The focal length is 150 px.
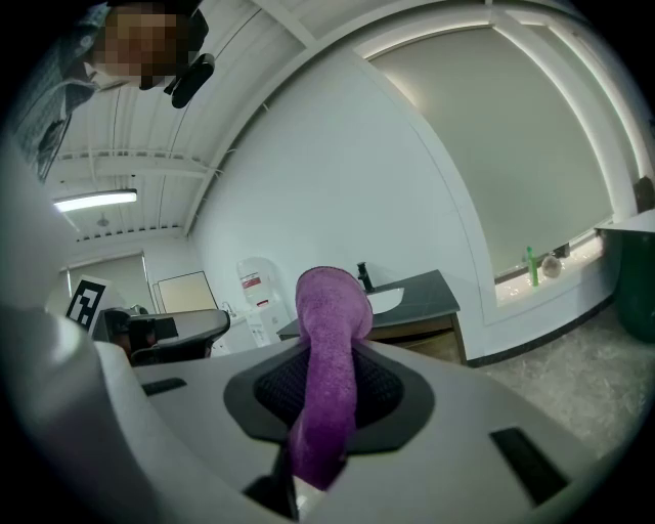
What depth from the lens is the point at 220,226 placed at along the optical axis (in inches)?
74.56

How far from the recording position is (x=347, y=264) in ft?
3.448

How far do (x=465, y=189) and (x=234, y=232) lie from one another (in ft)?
7.161

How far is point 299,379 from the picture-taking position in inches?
3.00

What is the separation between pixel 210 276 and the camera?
2.385m

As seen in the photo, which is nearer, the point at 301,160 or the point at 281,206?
the point at 301,160

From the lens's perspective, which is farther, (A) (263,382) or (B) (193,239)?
(B) (193,239)

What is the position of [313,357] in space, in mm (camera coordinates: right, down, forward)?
(-10, 57, 84)

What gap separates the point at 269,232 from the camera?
1.390m

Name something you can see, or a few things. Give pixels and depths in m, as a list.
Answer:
- cloth (330, 358): 0.081 m
- cabinet (420, 319): 0.415 m

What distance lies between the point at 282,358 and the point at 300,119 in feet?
5.267

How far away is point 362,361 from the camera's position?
7.7 cm

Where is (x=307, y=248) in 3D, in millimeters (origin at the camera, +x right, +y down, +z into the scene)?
(-173, -110, 1196)

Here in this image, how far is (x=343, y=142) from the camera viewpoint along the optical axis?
35.90 inches

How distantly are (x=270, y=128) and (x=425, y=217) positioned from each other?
5.286 ft

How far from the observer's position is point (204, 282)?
2.577 metres

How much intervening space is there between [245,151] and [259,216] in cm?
85.8

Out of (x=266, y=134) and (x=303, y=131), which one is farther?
(x=266, y=134)
